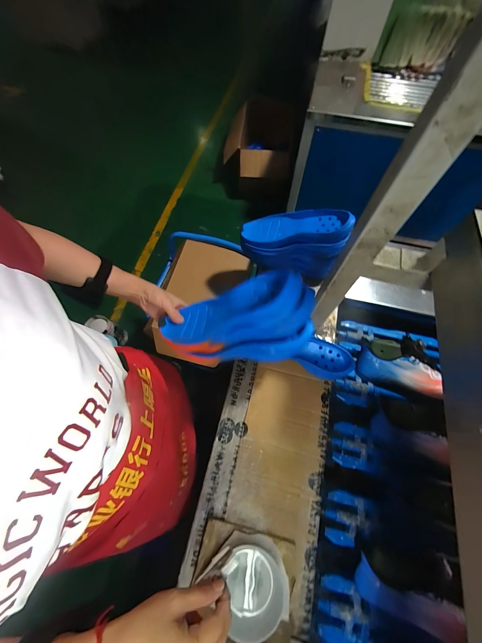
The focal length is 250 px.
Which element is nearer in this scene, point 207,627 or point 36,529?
point 36,529

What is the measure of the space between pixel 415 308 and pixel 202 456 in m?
0.772

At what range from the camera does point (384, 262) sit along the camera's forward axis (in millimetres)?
374

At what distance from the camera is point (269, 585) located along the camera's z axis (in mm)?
410

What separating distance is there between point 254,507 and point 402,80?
1.832 meters

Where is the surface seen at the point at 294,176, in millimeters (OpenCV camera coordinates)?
(332, -893, 1527)

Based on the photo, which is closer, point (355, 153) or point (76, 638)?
point (76, 638)

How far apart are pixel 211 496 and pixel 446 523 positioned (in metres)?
0.442

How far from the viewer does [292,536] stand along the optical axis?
466 millimetres

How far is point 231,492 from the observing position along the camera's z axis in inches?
19.50

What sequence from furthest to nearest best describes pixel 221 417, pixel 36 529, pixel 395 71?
pixel 395 71
pixel 221 417
pixel 36 529

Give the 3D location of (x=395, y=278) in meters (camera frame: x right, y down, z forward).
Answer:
(0.244, -0.068, 0.389)

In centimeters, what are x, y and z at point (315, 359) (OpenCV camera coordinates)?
(17.7, 9.1, 59.0)

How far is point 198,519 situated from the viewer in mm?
481

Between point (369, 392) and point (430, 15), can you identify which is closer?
point (369, 392)

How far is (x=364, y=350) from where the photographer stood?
24.90 inches

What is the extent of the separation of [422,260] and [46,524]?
0.529 metres

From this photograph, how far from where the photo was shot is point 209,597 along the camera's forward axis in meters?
0.287

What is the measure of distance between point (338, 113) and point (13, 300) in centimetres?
142.5

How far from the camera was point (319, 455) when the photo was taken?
1.717 feet

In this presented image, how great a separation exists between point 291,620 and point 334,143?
5.422ft

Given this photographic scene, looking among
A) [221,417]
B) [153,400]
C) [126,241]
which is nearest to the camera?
[153,400]

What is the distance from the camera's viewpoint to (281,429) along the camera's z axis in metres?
0.544
